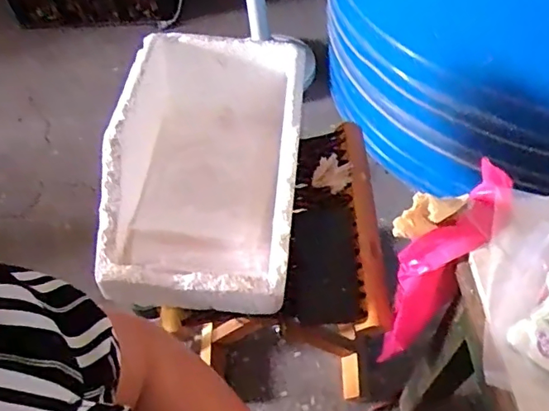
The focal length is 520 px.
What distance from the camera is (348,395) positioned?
829 millimetres

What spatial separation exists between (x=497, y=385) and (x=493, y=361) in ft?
0.059

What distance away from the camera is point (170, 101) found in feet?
2.464

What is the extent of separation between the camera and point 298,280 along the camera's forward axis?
0.661m

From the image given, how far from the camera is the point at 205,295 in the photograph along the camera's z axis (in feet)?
1.930

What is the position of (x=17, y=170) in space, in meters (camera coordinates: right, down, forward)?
(-0.651, -0.089, 1.308)

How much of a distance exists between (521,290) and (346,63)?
778 mm

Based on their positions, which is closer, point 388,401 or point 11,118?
point 388,401

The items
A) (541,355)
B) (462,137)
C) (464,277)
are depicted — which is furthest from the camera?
(462,137)

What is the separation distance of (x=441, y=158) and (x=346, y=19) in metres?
0.346

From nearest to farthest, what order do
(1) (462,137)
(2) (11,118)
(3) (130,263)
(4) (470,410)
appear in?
(3) (130,263)
(4) (470,410)
(1) (462,137)
(2) (11,118)

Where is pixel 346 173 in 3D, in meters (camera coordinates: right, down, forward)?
(0.101, -0.045, 0.731)

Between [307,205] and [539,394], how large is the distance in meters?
0.384

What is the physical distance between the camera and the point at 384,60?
1006 mm

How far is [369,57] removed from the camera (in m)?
1.035

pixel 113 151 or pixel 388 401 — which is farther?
pixel 388 401

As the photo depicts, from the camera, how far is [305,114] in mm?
1220

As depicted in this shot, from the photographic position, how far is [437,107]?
924mm

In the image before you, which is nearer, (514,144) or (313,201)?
(313,201)

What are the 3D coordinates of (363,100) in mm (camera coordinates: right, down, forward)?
(192, -228, 1116)

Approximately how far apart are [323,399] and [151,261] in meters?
0.428

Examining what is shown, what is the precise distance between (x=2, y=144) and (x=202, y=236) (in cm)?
92.3

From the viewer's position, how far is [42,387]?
0.218m
